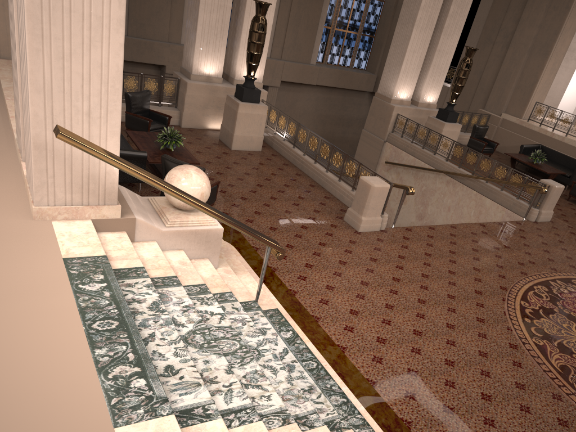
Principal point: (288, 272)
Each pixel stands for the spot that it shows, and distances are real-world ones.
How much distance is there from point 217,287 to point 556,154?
13133 millimetres

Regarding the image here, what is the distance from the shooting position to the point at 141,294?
3974 mm

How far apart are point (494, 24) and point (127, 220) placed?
16.1 metres

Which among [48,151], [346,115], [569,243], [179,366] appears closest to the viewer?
[179,366]

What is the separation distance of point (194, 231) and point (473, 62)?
15495 millimetres

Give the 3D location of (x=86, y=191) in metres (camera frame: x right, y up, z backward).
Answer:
(-1.80, 0.73, -4.43)

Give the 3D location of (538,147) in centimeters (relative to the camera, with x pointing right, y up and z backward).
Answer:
(743, 373, -1469)

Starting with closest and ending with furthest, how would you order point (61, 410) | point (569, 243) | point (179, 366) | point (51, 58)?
1. point (61, 410)
2. point (179, 366)
3. point (51, 58)
4. point (569, 243)

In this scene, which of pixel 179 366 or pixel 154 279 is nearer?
pixel 179 366

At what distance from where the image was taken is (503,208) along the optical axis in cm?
1097

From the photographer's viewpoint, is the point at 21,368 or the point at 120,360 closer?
the point at 21,368

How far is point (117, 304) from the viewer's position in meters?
3.58

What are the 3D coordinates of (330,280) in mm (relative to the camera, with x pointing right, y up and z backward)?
(559, -99, -6518)

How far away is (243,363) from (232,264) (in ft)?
7.57

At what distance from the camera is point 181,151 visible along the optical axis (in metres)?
8.27

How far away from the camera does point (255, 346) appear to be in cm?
431

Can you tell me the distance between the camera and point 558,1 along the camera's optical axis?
14377 mm

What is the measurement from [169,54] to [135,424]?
52.9 ft

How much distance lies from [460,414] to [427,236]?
429cm

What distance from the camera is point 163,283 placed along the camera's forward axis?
4.40 meters

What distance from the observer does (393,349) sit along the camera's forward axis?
5.49 metres

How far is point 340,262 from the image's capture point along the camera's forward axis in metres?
7.01

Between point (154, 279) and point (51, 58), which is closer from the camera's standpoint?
point (51, 58)
